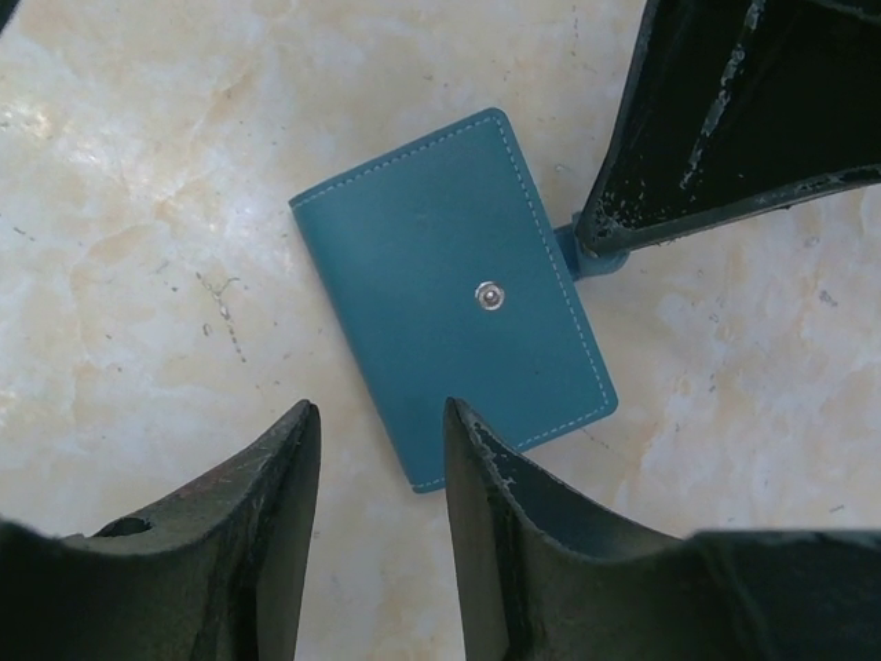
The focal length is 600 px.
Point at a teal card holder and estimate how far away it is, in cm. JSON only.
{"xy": [442, 260], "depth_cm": 18.3}
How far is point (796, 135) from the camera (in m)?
0.125
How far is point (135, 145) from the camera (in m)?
0.186
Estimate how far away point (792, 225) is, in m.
0.245
